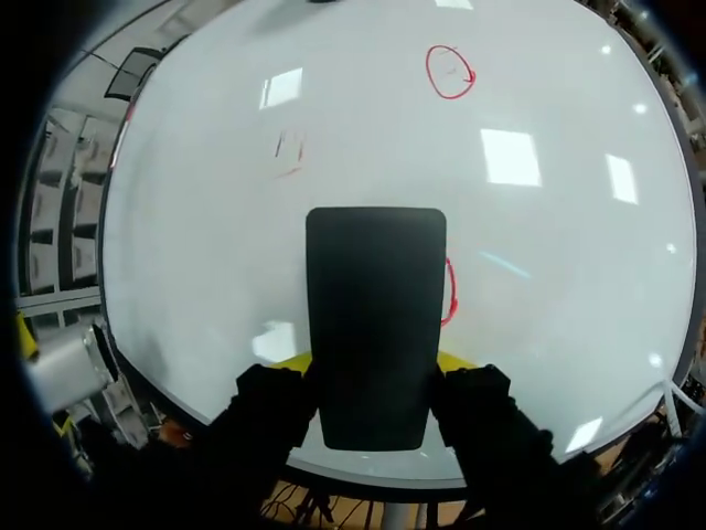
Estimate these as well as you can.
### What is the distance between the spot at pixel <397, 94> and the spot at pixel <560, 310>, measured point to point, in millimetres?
Around 153 millimetres.

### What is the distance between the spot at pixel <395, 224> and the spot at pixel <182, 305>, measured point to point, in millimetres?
Around 180 millimetres.

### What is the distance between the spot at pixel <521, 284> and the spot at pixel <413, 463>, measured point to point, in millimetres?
Around 137 millimetres.

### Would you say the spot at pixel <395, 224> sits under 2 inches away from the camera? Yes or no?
No.

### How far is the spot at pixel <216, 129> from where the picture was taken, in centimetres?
Around 13.0 centimetres.

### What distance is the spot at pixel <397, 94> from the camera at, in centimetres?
Around 10.6 centimetres.

